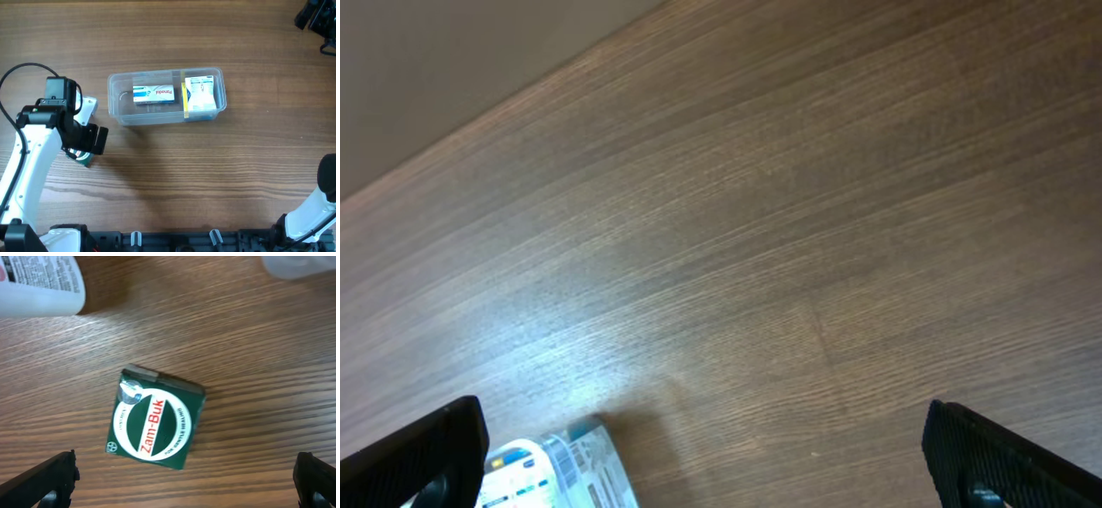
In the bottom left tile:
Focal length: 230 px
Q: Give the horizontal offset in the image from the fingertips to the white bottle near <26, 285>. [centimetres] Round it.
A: Approximately 7 cm to the left.
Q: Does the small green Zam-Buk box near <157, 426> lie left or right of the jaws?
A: Left, judging by the image.
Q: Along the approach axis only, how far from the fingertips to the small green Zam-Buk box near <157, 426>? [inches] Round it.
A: 2 in in the pointing direction.
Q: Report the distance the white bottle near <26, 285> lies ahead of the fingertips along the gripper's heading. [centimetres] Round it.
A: About 4 cm.
